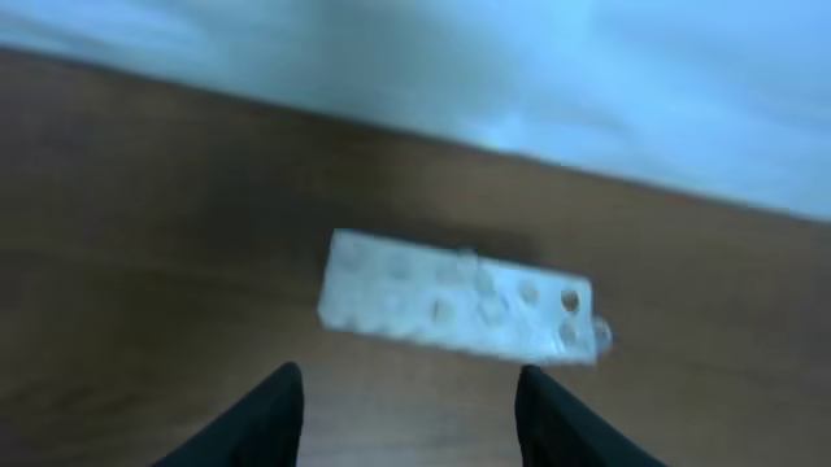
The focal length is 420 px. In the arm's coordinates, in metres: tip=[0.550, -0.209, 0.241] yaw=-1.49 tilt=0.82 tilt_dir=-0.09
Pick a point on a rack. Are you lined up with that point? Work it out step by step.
Rack: at (453, 309)
Going straight down, the gripper lands at: (351, 382)
Offset right in the picture ≈ 0.057 m
Offset up in the picture ≈ 0.048 m
Picture right, in the arm's axes = (cos(yaw), sin(yaw)) = (cos(-1.49), sin(-1.49)) = (0.081, -0.997)
Picture up, in the arm's axes = (-sin(yaw), cos(yaw)) = (0.997, 0.081)
Move = offset right × picture right + offset up × picture up = 0.057 × (0.081, -0.997) + 0.048 × (0.997, 0.081) = (0.052, -0.053) m
Goal = tip + move = (0.550, -0.209) + (0.052, -0.053) = (0.602, -0.262) m
Length of the move = √(0.052² + (-0.053)²) = 0.074 m
Lined up (within 0.02 m)? 0.074 ≥ 0.02, so no
